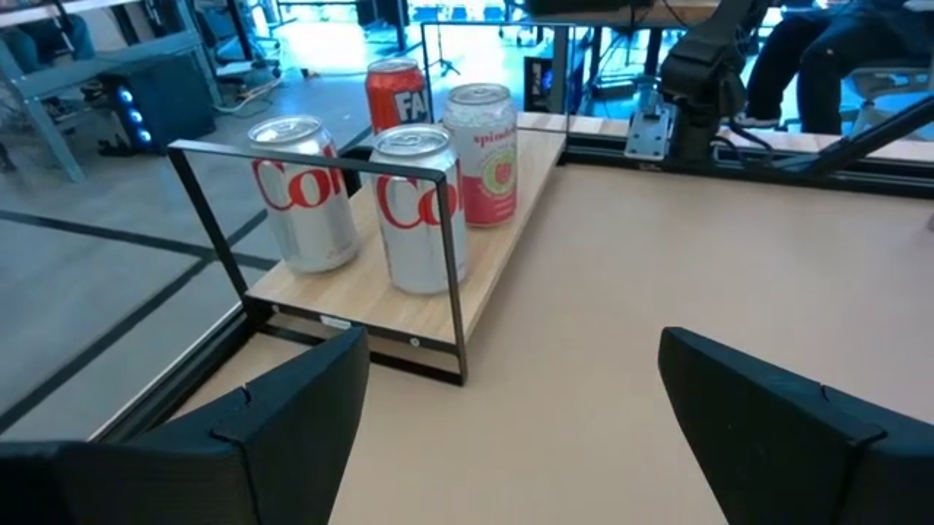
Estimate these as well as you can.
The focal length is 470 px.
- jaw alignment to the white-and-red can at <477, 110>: 0.6 cm left, then 4.4 cm up.
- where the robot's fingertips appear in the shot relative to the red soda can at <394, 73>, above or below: Below.
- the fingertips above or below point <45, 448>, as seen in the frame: Above.
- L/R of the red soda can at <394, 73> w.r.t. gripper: Left.
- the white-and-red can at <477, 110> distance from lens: 39.5 cm.
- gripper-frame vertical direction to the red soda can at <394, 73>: Up.
